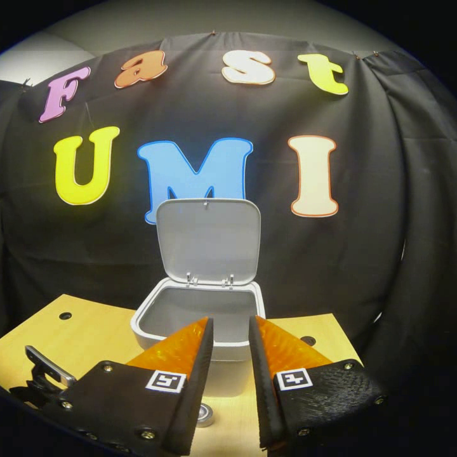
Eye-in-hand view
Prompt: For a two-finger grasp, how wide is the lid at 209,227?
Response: I'd put it at 7.5 in.

